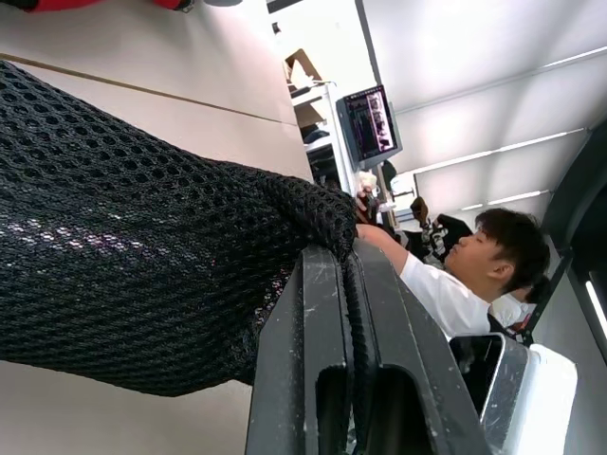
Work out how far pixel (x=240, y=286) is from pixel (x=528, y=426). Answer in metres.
0.095 m.
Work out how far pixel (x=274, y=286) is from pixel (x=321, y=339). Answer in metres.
0.046 m.
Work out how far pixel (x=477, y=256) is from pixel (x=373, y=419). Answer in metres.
0.986 m.
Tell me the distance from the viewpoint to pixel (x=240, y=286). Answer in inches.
3.8 in.
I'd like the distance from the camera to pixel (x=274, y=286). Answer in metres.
0.104 m.
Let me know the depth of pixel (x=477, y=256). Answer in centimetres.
94.8 cm.
